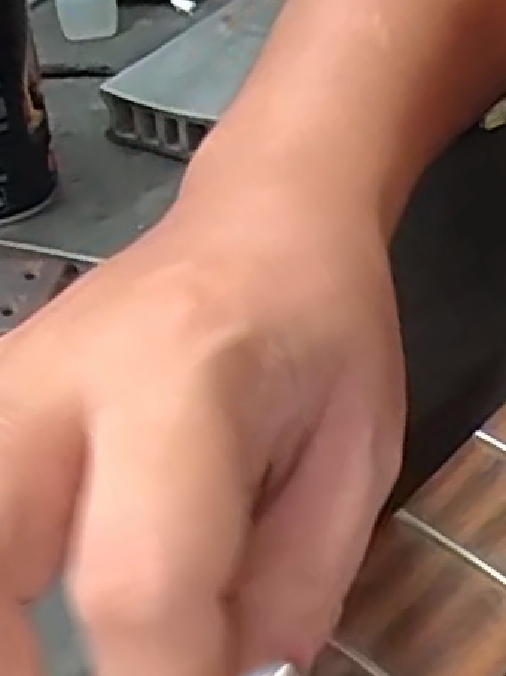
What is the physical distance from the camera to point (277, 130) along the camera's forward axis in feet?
0.833

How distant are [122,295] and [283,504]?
0.166 ft

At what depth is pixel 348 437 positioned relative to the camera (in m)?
0.186

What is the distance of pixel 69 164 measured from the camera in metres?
0.463

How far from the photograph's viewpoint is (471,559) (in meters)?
0.216

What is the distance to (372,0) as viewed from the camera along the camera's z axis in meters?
0.296

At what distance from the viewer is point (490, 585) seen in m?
0.210

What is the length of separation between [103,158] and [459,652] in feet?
1.111

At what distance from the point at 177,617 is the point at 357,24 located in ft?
0.680

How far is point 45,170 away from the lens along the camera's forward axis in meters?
0.423

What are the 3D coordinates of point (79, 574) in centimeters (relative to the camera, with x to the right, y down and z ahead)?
(-2.6, 3.6, 13.7)

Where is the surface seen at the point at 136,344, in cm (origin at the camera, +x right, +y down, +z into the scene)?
(-2.1, 0.2, 16.3)

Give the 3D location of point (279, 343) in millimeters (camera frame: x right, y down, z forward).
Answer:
(5, 1, 169)

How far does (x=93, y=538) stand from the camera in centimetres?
13.9

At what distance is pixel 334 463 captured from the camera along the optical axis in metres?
0.183

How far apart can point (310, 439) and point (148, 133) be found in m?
0.309
